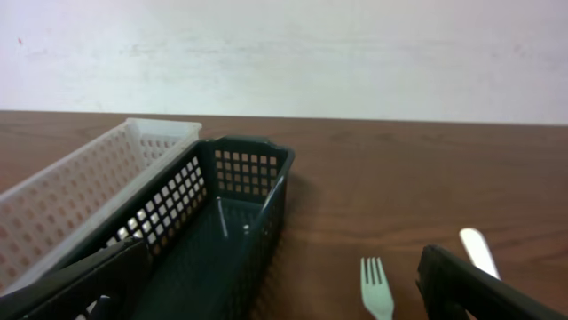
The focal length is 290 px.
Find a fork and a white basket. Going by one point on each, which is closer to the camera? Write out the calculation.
Fork: at (377, 297), depth ≈ 26.1 cm
White basket: at (62, 203), depth ≈ 31.7 cm
Compare the depths: 26.1 < 31.7
Answer: fork
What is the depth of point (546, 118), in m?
0.53
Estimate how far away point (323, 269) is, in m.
0.29
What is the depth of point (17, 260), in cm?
27.5
